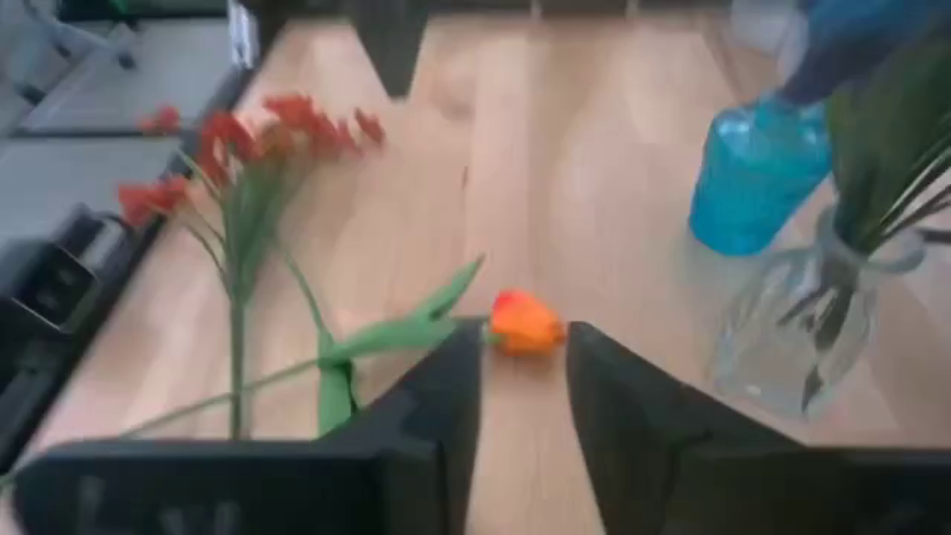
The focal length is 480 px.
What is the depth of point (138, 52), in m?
2.150
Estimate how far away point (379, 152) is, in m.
0.409
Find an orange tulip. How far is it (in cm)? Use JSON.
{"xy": [526, 327], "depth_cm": 25.7}
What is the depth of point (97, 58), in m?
2.144
